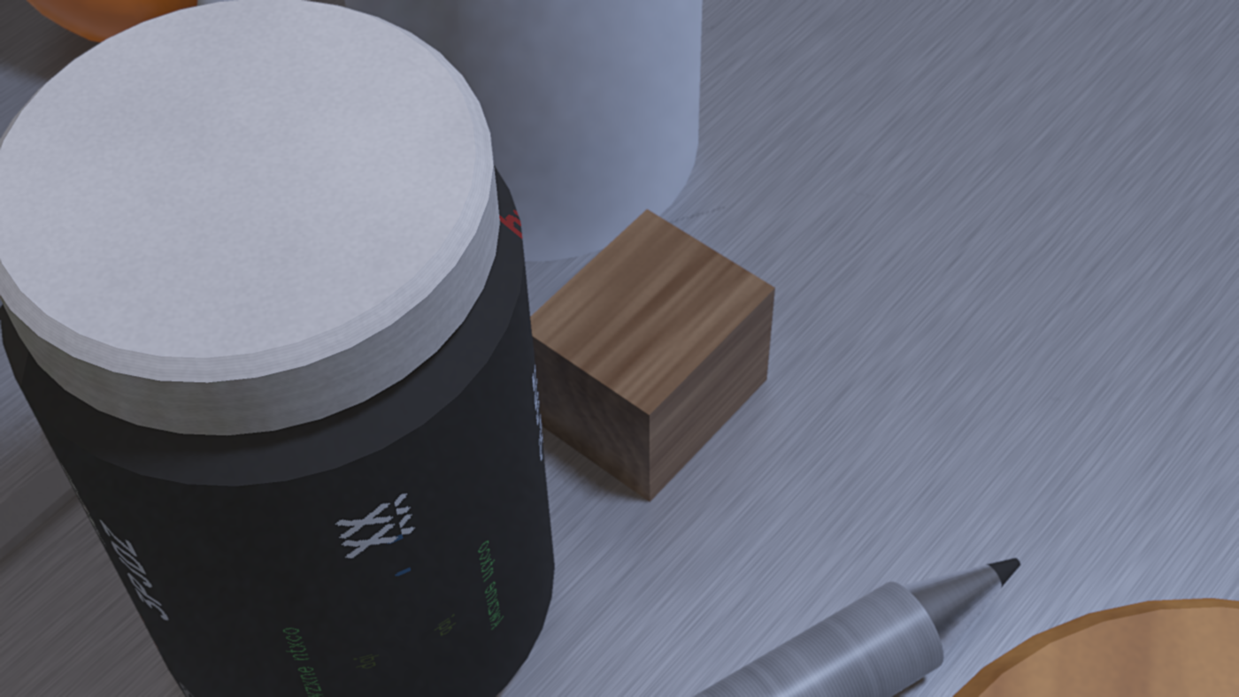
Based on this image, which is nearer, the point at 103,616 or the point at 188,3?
the point at 103,616

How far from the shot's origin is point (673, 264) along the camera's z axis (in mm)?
307

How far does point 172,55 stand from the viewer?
223 mm

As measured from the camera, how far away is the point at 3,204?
0.208 m

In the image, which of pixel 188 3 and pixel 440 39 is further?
pixel 188 3

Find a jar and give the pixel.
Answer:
(285, 350)

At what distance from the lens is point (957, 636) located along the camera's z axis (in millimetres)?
284

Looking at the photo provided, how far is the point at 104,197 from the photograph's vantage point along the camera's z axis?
20.8cm

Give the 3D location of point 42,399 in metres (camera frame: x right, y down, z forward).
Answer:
(-0.073, 0.006, 0.213)

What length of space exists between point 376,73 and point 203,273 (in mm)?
38

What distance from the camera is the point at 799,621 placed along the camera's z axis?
0.970ft

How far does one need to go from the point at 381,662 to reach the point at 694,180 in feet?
0.472

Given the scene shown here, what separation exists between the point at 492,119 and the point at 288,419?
0.122m

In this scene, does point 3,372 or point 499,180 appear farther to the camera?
point 3,372

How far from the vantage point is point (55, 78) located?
0.221 m

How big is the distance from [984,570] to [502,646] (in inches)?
3.28

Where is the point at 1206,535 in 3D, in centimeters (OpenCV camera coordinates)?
(10.6, 3.4, 30.4)

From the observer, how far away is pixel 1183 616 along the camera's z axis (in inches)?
6.02
